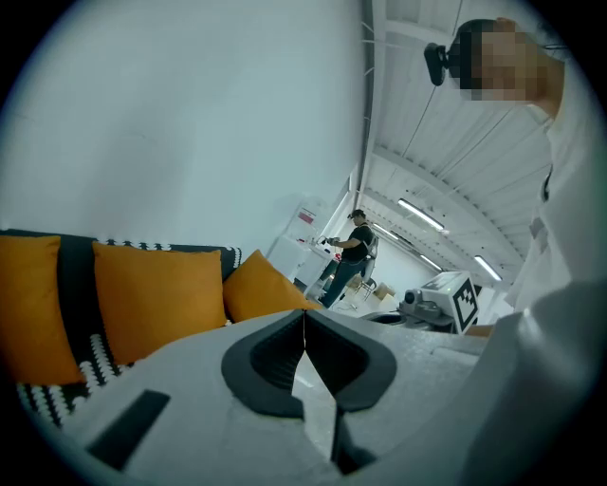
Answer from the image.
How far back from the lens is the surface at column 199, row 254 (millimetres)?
I'd say 578 millimetres.

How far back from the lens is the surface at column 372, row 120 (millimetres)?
I'd say 1511 millimetres.

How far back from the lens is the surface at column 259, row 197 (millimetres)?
I'd say 912 millimetres.

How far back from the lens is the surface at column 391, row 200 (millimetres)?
I'd say 3917 millimetres.

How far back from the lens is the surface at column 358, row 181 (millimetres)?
I'd say 3741 millimetres.

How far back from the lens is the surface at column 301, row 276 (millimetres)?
I'd say 2435 millimetres.

